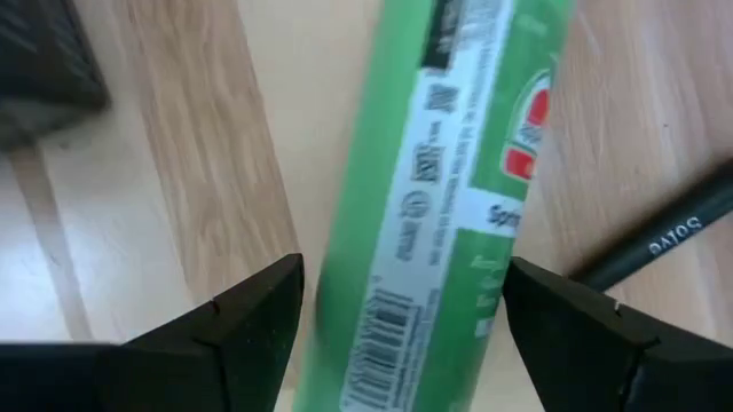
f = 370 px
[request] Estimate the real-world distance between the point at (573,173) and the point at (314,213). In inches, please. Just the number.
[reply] 3.4
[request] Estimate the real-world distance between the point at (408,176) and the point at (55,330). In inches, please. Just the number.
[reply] 6.0
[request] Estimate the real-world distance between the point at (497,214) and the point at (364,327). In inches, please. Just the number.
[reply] 1.6
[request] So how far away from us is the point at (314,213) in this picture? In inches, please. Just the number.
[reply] 5.1
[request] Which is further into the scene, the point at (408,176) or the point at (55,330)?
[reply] point at (55,330)
